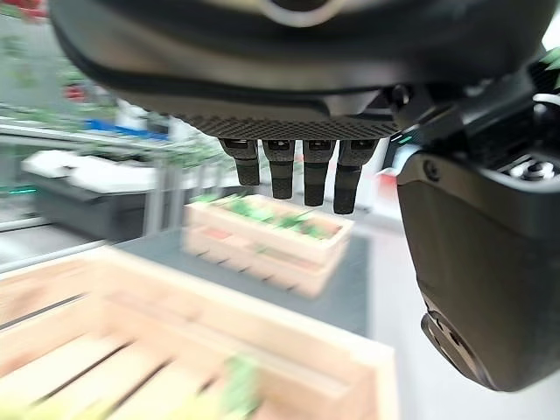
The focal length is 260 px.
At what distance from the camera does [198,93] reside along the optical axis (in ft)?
0.18

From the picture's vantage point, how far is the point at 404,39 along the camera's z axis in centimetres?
4.5

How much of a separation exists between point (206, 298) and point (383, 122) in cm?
35.8

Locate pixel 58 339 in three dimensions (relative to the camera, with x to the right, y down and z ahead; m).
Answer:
(-0.317, 0.163, 0.351)

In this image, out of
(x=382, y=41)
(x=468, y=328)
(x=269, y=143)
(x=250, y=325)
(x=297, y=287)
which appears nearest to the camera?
(x=382, y=41)

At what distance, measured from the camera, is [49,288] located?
330 mm

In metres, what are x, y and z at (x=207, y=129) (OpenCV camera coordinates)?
(-0.026, -0.027, 0.081)

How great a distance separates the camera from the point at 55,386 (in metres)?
0.30

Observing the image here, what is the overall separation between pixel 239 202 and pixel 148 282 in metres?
0.48

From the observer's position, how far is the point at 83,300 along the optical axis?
372 millimetres

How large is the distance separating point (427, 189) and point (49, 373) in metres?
0.46

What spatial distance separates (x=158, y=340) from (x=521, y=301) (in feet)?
1.50

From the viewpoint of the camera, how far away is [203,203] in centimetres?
74.9

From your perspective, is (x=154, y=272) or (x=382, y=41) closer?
(x=382, y=41)

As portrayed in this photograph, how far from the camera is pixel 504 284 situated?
0.06 metres

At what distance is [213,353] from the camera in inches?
14.78

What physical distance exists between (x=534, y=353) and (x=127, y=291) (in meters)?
0.46

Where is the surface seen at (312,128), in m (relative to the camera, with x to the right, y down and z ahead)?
(0.006, -0.026, 0.077)

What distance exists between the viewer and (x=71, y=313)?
0.36 m

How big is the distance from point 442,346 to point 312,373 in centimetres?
28.4

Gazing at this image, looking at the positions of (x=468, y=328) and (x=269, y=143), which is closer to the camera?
(x=468, y=328)

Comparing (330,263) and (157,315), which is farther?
(330,263)

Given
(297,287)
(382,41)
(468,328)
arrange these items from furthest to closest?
(297,287)
(468,328)
(382,41)
